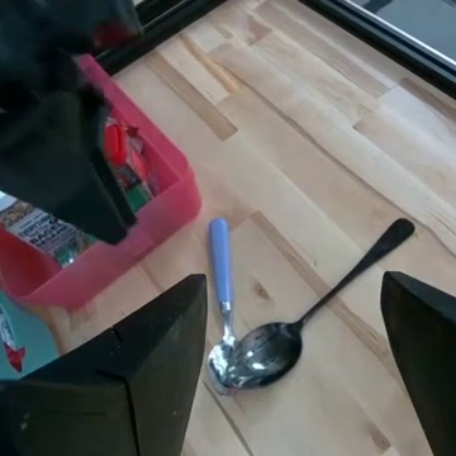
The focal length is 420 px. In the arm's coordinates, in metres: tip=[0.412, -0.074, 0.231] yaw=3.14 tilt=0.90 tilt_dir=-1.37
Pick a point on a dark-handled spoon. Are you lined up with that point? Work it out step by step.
Dark-handled spoon: pixel (347, 281)
Where the gripper would land if it went straight down: (356, 402)
Gap right in the picture: about 0.002 m
Gap up in the picture: about 0.097 m
Picture right, in the arm's axes = (cos(yaw), sin(yaw)) = (cos(3.14), sin(3.14)) = (-1.000, 0.002)
Picture up, in the arm's axes = (-sin(yaw), cos(yaw)) = (-0.002, -1.000)
Move = gap right * picture right + gap up * picture up = 0.002 * (-1.000, 0.002) + 0.097 * (-0.002, -1.000) = (-0.002, -0.097) m
Goal = tip + move = (0.412, -0.074) + (-0.002, -0.097) = (0.410, -0.171) m
Length of the move = sqrt((-0.002)^2 + (-0.097)^2) = 0.097 m
Lined up (within 0.02 m)? 0.097 >= 0.02, so no
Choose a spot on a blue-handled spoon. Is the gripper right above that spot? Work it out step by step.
Blue-handled spoon: pixel (221, 272)
Where the gripper would land if it went straight down: (356, 402)
Gap right in the picture: about -0.109 m
Gap up in the picture: about 0.111 m
Picture right, in the arm's axes = (cos(yaw), sin(yaw)) = (cos(3.14), sin(3.14)) = (-1.000, 0.002)
Picture up, in the arm's axes = (-sin(yaw), cos(yaw)) = (-0.002, -1.000)
Move = gap right * picture right + gap up * picture up = -0.109 * (-1.000, 0.002) + 0.111 * (-0.002, -1.000) = (0.109, -0.111) m
Goal = tip + move = (0.412, -0.074) + (0.109, -0.111) = (0.521, -0.185) m
Length of the move = sqrt(0.109^2 + (-0.111)^2) = 0.156 m
Lined up (within 0.02 m)? 0.156 >= 0.02, so no
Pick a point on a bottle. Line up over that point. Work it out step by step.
Bottle: pixel (32, 222)
Where the gripper would land if it went straight down: (356, 402)
Gap right in the picture: about -0.264 m
Gap up in the picture: about 0.146 m
Picture right, in the arm's axes = (cos(yaw), sin(yaw)) = (cos(3.14), sin(3.14)) = (-1.000, 0.002)
Picture up, in the arm's axes = (-sin(yaw), cos(yaw)) = (-0.002, -1.000)
Move = gap right * picture right + gap up * picture up = -0.264 * (-1.000, 0.002) + 0.146 * (-0.002, -1.000) = (0.264, -0.147) m
Goal = tip + move = (0.412, -0.074) + (0.264, -0.147) = (0.676, -0.221) m
Length of the move = sqrt(0.264^2 + (-0.147)^2) = 0.302 m
Lined up to begin with (within 0.02 m)? 0.302 >= 0.02, so no
